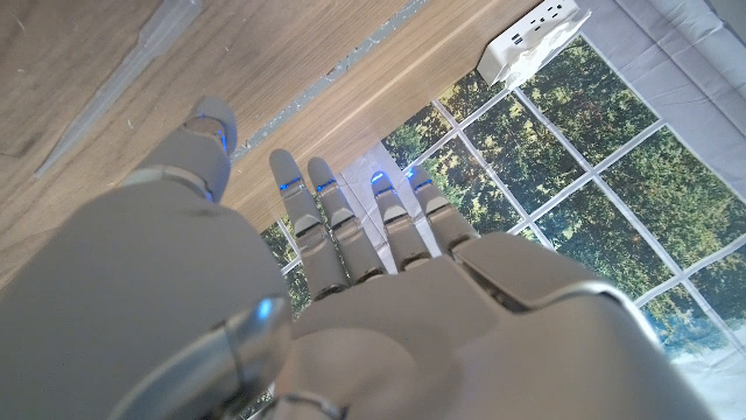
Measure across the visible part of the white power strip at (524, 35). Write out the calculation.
Real span: about 4.6 cm
Edge pixels: (515, 23), (534, 46)
Span in pixels = sqrt((534 - 515)^2 + (46 - 23)^2) = 30 px
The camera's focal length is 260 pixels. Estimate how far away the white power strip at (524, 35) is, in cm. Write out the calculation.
Depth = focal length * real span / span in pixels = 260 * 4.6 / 30 = 39.9 cm
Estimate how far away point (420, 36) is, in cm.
29.3
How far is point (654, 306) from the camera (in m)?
0.42
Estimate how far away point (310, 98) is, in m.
0.27
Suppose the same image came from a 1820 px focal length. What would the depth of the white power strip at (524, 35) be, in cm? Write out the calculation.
Depth = focal length * real span / span in pixels = 1820 * 4.6 / 30 = 279.1 cm
